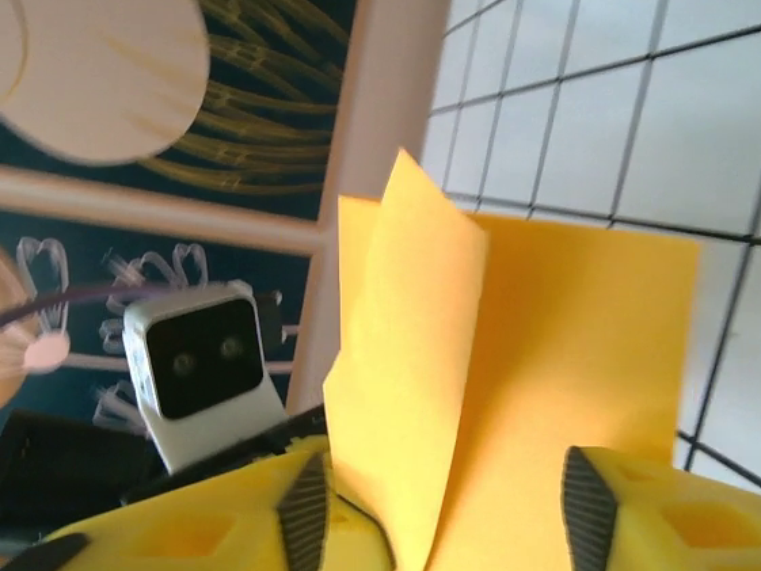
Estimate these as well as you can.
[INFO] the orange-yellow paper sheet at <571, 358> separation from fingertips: 3.1 centimeters.
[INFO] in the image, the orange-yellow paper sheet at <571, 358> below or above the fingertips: Above.
